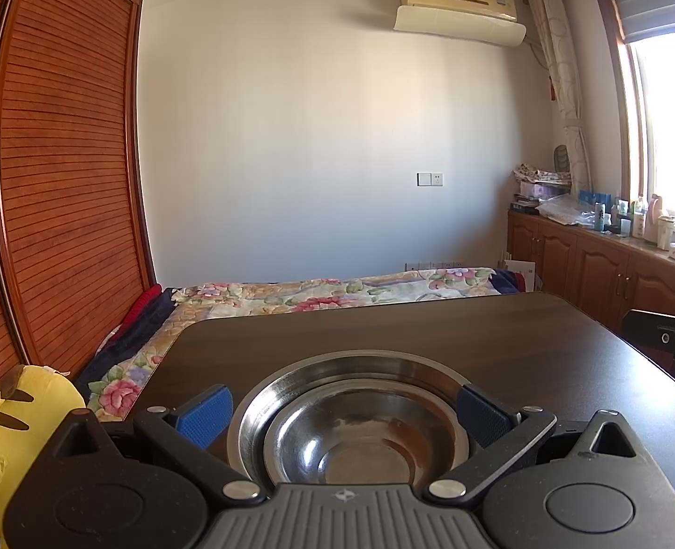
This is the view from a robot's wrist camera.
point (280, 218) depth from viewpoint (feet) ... 7.1
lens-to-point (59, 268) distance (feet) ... 2.4
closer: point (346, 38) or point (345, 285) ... point (345, 285)
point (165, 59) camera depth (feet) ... 5.9
